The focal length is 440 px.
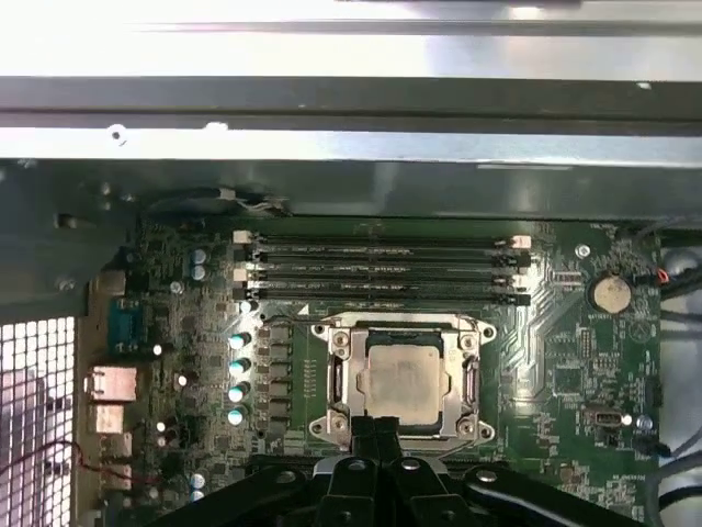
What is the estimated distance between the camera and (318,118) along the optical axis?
0.097 meters

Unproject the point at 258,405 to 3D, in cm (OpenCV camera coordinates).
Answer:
(-5.0, 7.7, 24.4)

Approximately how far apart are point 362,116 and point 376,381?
0.169m

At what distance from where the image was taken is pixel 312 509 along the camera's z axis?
0.350 ft

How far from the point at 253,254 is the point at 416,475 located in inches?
6.08

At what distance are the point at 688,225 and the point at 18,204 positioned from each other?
320mm

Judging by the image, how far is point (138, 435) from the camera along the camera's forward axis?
0.238 meters

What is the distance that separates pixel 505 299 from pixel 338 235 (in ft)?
0.320

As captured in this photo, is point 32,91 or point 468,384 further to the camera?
point 468,384

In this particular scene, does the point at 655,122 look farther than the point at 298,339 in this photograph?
No

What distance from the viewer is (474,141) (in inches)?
3.77

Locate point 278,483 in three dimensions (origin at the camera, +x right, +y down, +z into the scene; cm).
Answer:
(-1.7, 5.3, 10.6)

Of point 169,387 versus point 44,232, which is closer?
point 44,232

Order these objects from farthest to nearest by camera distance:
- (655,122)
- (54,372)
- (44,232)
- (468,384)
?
(468,384), (54,372), (44,232), (655,122)

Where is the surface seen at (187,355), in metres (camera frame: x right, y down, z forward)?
(-0.091, 0.049, 0.246)

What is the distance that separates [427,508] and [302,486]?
3.1cm

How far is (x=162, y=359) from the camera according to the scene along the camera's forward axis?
0.805 ft

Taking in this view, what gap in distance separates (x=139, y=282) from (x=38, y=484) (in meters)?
0.104

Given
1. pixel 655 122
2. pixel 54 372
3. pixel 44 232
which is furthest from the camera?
pixel 54 372

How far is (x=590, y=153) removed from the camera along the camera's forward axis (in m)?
0.095

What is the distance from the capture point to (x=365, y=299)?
0.795ft

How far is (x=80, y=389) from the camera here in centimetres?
21.4

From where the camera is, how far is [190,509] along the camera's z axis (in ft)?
0.308
